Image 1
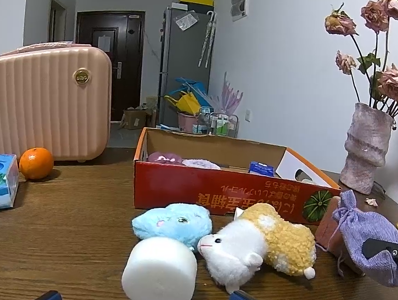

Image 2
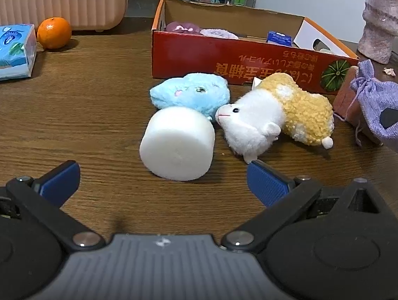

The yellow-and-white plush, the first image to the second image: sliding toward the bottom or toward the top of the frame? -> toward the top
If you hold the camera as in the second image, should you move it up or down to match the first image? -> up
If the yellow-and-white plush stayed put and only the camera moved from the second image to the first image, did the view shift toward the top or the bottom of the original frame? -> the top
